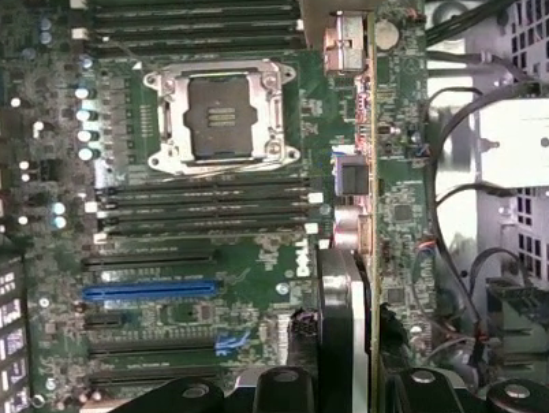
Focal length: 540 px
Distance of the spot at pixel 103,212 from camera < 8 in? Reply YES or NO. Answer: NO.
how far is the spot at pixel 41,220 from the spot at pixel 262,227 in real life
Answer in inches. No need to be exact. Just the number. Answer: 6
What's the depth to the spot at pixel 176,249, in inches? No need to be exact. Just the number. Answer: 15
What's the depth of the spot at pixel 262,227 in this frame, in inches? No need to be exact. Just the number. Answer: 15
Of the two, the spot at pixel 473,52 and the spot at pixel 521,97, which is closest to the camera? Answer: spot at pixel 521,97
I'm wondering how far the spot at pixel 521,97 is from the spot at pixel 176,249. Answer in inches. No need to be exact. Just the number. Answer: 10
